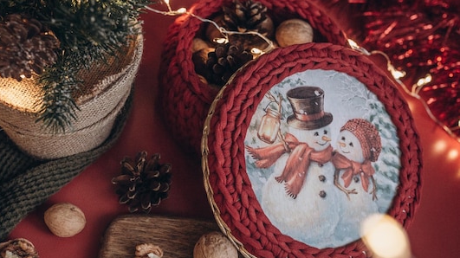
(1) How far is the crocheted basket lid at (309, 159) from the walnut at (16, 254)? Tell me briefly.
Solution: Just about 25 centimetres.
(2) Roughly how far is the surface at (222, 186) from the pine cone at (244, 22) in the actual scene? Tell me briefly.
Solution: Close to 16 centimetres.
(3) From the surface at (93, 193), how far is the surface at (312, 129)? Tell me briefly.
Solution: roughly 20 centimetres
